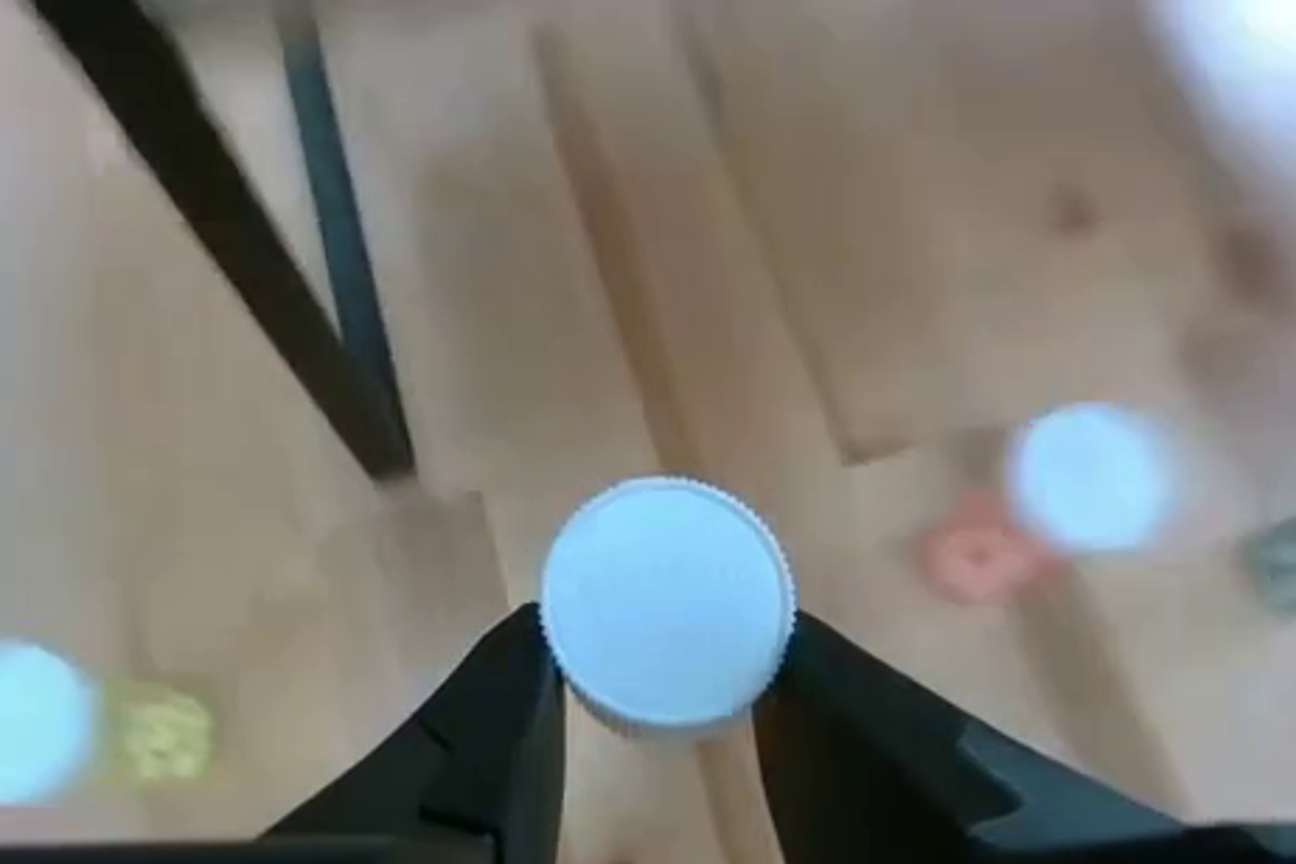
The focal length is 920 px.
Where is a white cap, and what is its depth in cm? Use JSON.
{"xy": [666, 598], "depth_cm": 9.8}
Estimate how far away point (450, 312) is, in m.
0.237
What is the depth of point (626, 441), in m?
0.224
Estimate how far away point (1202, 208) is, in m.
0.236
